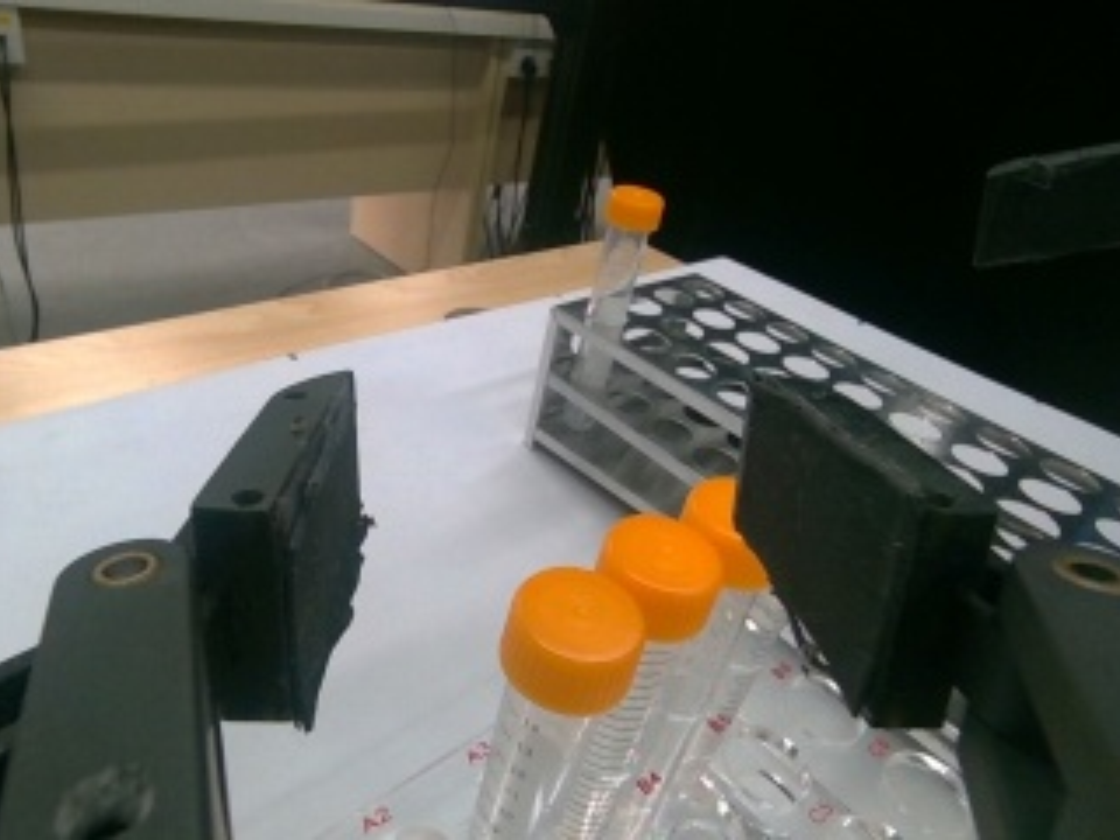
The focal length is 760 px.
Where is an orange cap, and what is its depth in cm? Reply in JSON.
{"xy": [572, 631], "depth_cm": 11.1}
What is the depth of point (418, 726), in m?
0.231
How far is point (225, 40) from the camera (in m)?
1.386
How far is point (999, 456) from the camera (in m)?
0.267
